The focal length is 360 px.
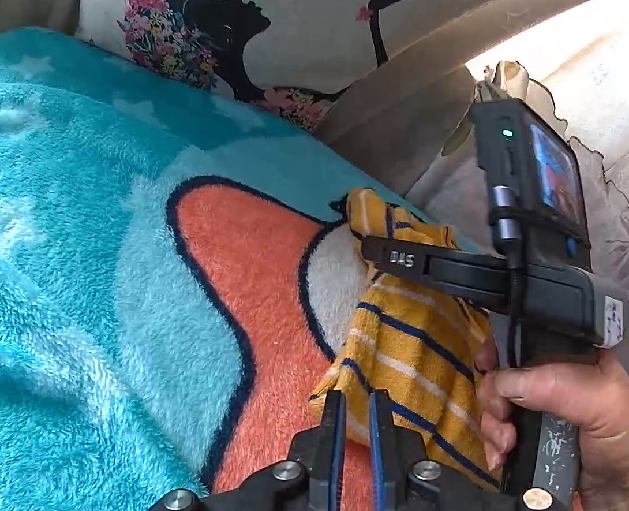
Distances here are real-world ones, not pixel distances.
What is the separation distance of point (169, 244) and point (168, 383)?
0.09m

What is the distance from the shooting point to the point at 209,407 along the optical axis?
0.15m

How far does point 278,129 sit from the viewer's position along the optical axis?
1.149 ft

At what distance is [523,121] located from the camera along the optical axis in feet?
0.44

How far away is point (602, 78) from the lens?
0.29 m

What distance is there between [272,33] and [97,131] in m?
0.16

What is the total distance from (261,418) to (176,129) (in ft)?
0.78

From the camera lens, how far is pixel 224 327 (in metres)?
0.19

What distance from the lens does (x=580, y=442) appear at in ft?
0.38

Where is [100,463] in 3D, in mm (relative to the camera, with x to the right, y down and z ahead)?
(-94, 81, 110)

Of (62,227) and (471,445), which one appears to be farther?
(471,445)

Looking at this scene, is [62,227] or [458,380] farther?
[458,380]

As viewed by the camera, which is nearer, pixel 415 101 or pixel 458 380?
pixel 458 380

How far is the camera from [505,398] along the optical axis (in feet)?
0.45

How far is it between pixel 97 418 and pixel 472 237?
44.6cm

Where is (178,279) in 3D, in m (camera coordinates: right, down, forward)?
(-0.078, 0.011, 0.193)

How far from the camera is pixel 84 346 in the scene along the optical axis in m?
0.13

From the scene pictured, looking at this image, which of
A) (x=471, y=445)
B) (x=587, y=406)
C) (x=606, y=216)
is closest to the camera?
(x=587, y=406)

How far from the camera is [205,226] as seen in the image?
0.23m

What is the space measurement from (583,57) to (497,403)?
41.2cm

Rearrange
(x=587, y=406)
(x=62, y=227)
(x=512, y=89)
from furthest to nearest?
(x=512, y=89) → (x=62, y=227) → (x=587, y=406)

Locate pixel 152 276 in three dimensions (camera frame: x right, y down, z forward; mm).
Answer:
(-91, 9, 185)

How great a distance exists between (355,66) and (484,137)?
0.20 m
